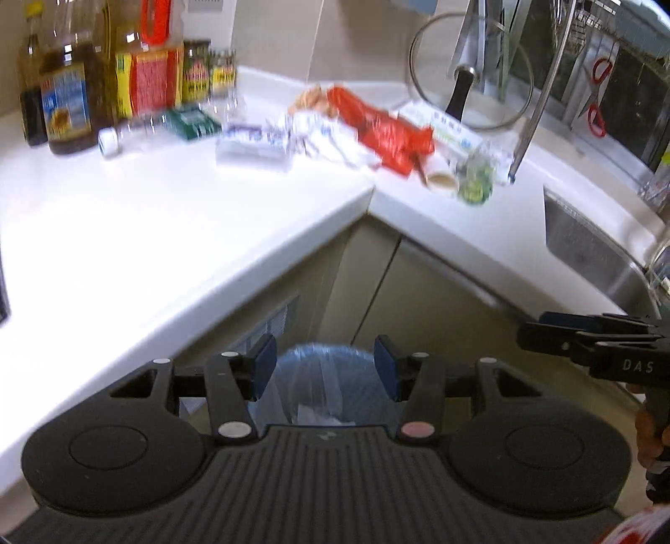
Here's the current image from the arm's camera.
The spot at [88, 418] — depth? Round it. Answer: 5 cm
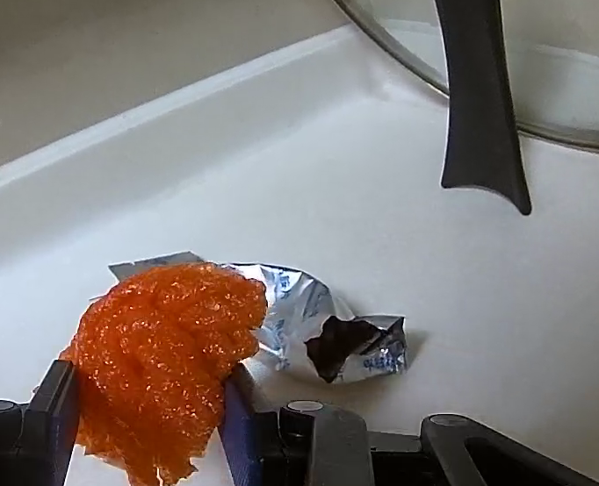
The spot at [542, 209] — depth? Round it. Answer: 36 cm
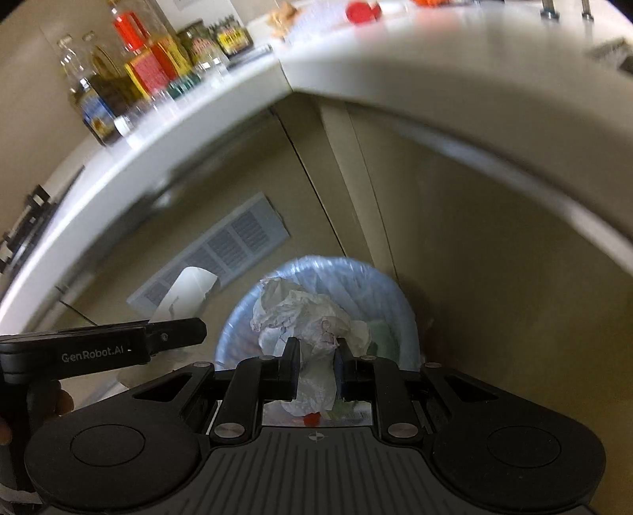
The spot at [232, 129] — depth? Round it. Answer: 28 cm
